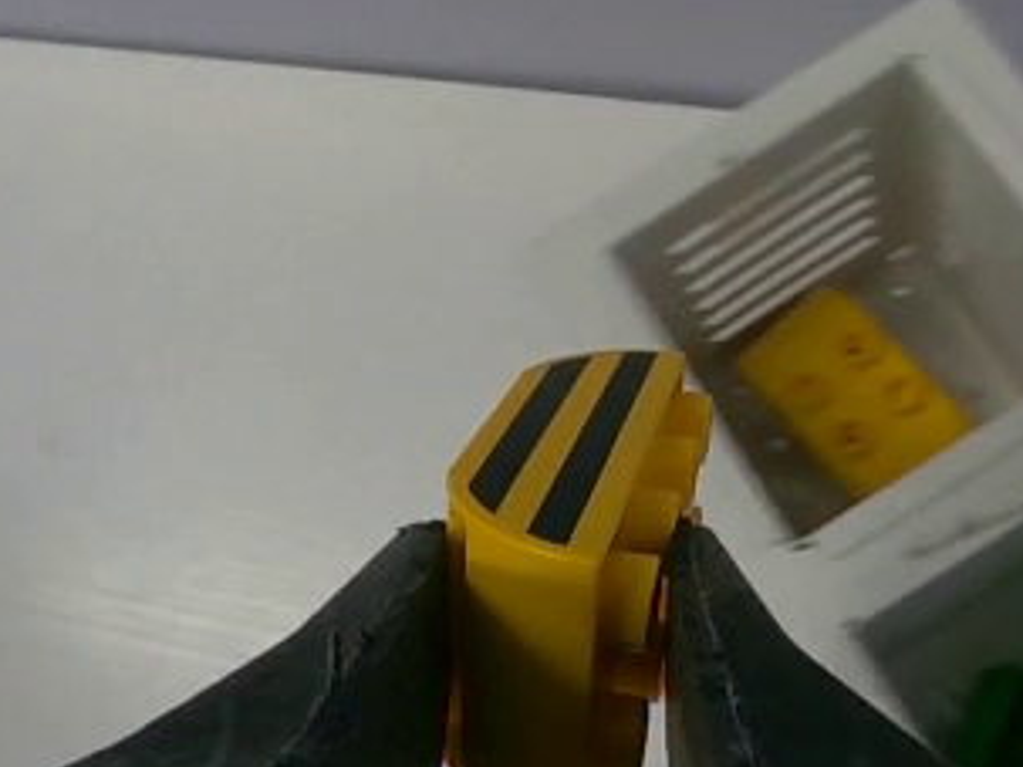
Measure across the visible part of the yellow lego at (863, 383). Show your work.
True span ≈ 3.4 cm
Edges: (805, 442), (900, 347)
Apparent span = √((900 - 805)² + (442 - 347)²) = 134 px
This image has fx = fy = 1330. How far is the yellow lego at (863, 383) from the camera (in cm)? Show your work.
Depth = focal length × true span / apparent span = 1330 × 3.4 / 134 = 33.7 cm
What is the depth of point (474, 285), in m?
0.43
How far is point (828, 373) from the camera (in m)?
0.33
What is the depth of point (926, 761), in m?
0.08
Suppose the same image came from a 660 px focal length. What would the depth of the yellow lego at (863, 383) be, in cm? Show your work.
Depth = focal length × true span / apparent span = 660 × 3.4 / 134 = 16.7 cm
